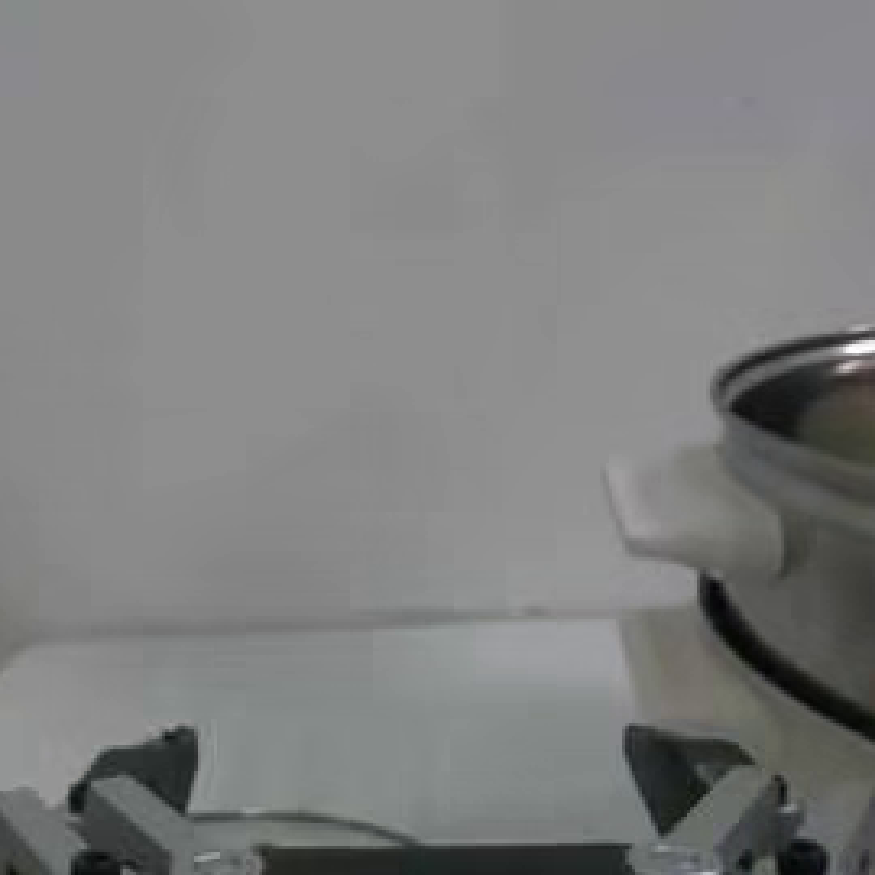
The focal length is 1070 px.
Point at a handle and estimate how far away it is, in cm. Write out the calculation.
Pixel: (698, 520)
Edges: (614, 512), (776, 512)
Span in pixels = 776 - 614 = 162 px
True span ≈ 4.8 cm
Depth = focal length · true span / span in pixels = 1070 · 4.8 / 162 = 31.7 cm
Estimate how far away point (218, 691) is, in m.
0.653
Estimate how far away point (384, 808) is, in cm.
52.6
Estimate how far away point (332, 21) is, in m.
0.624
